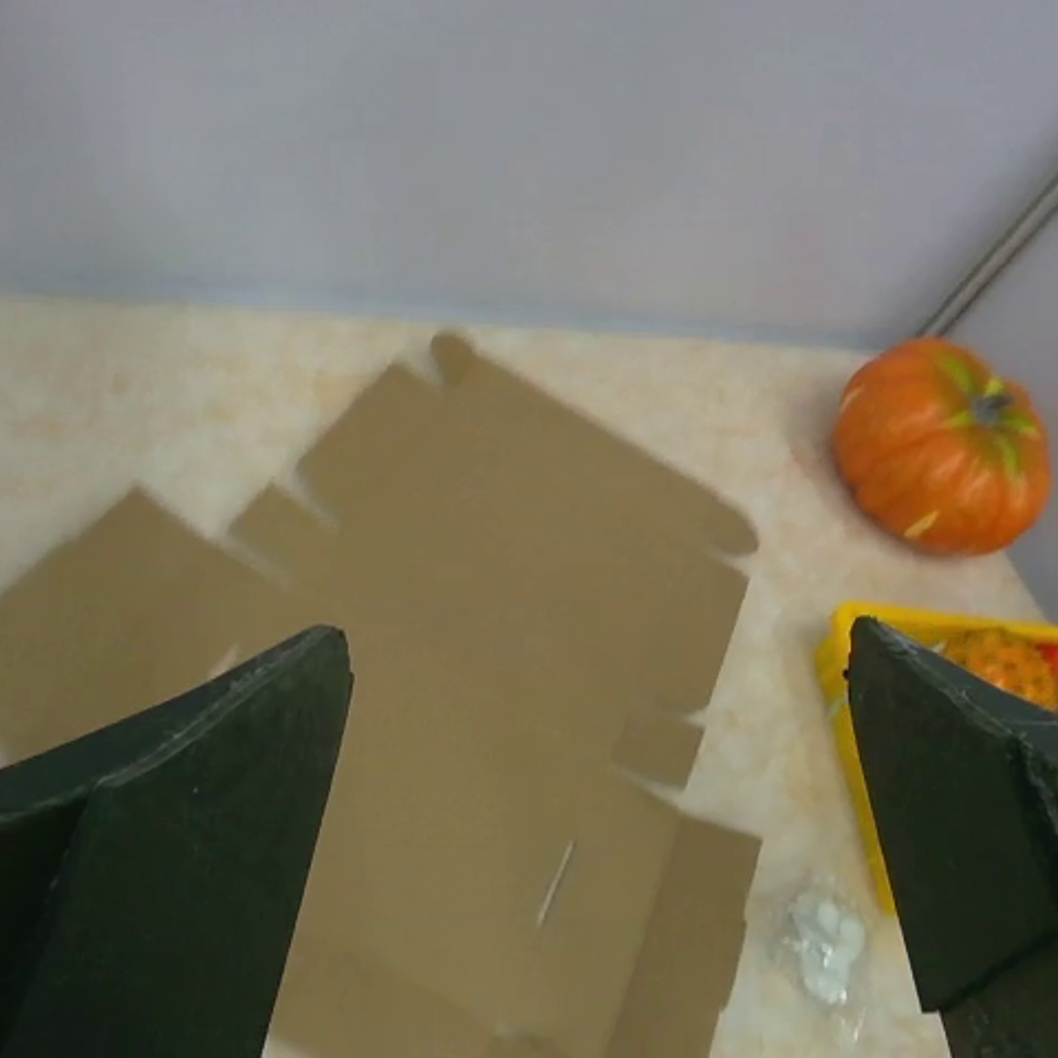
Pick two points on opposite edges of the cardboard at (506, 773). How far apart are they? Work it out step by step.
Physical span: about 46.5 cm
Edge pixels: (243, 514), (728, 990)
Apparent span = sqrt((728 - 243)^2 + (990 - 514)^2) = 680 px
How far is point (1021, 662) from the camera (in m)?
0.69
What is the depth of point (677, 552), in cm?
75.7
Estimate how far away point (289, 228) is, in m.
0.70
